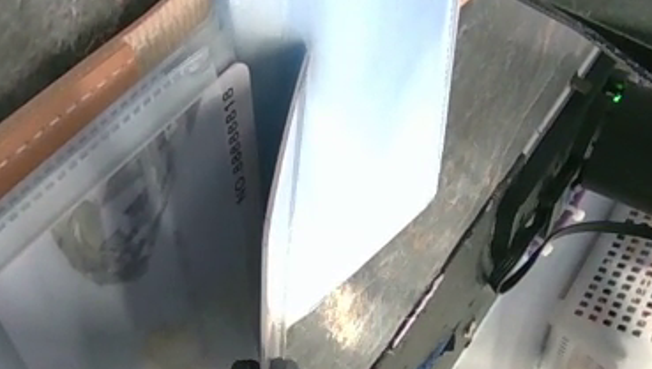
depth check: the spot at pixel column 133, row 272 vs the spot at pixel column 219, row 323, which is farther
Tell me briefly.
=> Looks like the spot at pixel column 219, row 323.
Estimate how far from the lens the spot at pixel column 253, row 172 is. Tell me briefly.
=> The depth is 0.140 m.
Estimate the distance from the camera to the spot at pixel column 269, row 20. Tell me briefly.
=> I'd say 0.129 m.
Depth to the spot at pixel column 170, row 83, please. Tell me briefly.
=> I'd say 0.112 m.
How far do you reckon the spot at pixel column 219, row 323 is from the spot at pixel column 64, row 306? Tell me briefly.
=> It's about 0.047 m.
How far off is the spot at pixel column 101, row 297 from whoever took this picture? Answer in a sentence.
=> The spot at pixel column 101, row 297 sits about 0.113 m away.
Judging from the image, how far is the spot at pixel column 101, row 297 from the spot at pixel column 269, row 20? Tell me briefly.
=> Looks like 0.053 m.
